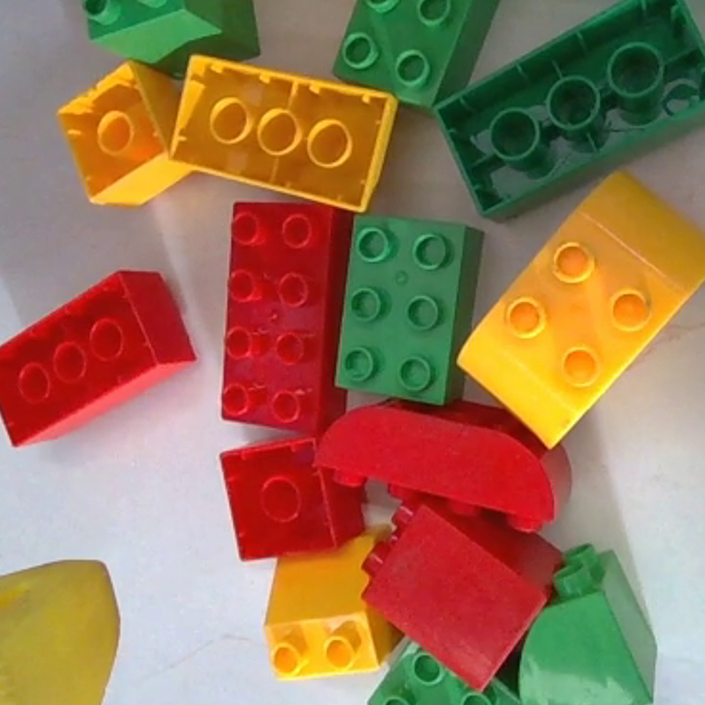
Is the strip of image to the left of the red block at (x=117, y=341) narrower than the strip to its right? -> yes
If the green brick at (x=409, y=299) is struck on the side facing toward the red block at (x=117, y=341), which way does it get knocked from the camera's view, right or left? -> right
